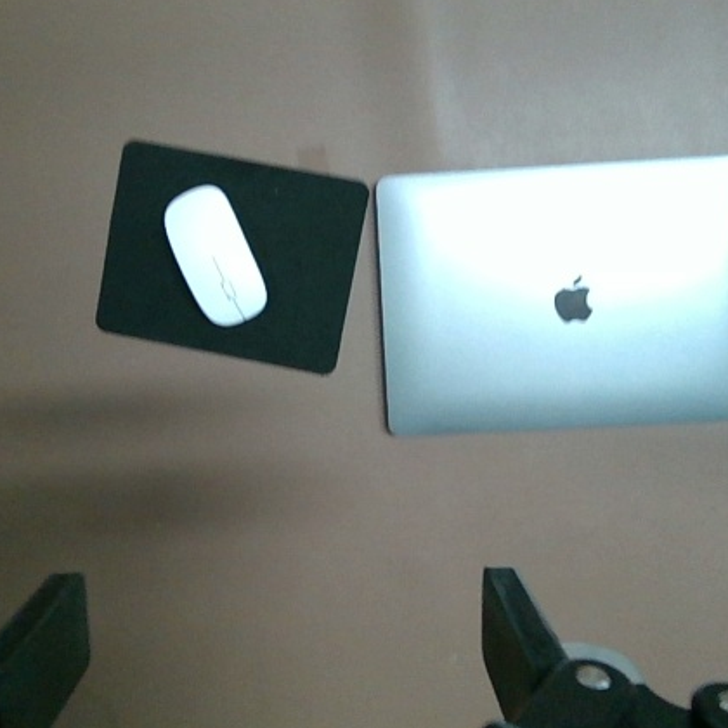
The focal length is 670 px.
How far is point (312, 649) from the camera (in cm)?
58.3
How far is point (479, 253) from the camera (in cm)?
54.0
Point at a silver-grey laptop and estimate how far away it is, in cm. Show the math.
Position in the image: (562, 297)
Edge pixels: (568, 166), (580, 424)
Span in pixels = √((580 - 568)² + (424 - 166)²) = 258 px
Real span ≈ 20.8 cm
Distance = focal length · real span / span in pixels = 670 · 20.8 / 258 = 54.0 cm
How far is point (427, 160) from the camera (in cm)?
54.1
